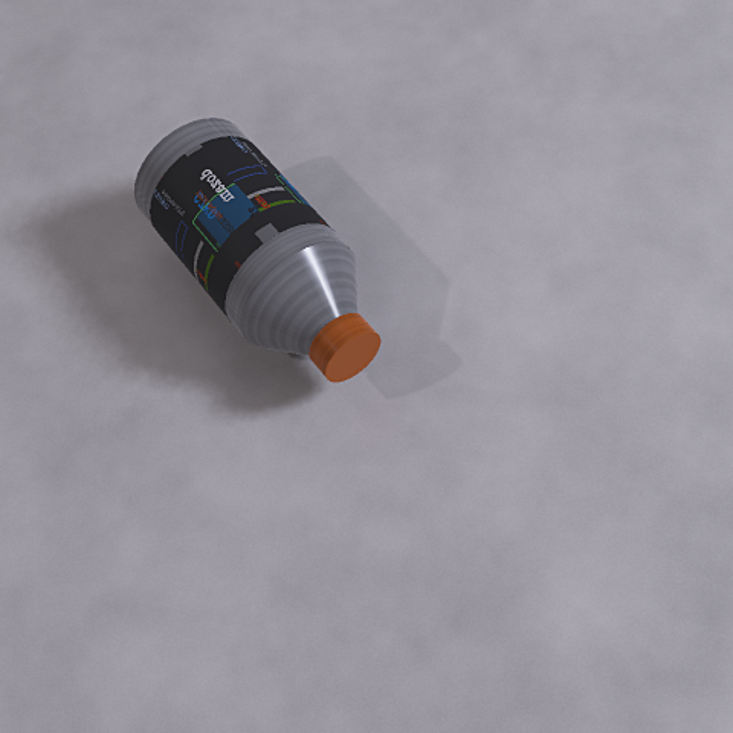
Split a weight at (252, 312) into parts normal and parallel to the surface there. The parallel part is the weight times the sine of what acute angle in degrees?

63°

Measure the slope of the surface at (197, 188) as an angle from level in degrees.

19°

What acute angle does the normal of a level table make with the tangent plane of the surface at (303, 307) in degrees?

51°

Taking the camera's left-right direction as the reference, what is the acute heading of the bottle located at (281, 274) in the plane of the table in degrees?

54°

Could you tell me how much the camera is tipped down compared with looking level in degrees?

60°

